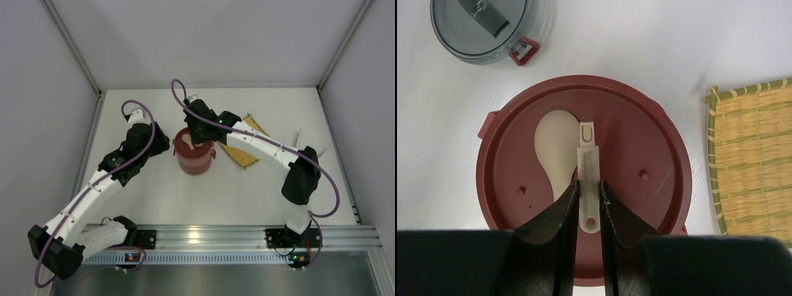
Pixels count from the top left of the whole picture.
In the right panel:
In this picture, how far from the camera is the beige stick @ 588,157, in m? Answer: 0.14 meters.
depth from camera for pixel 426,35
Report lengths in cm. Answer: 33 centimeters.
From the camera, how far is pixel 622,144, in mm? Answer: 163 millimeters.
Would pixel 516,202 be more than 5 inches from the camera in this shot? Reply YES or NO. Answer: YES.
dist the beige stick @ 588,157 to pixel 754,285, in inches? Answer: 5 inches.
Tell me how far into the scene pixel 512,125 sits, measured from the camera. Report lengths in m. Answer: 0.17 meters.
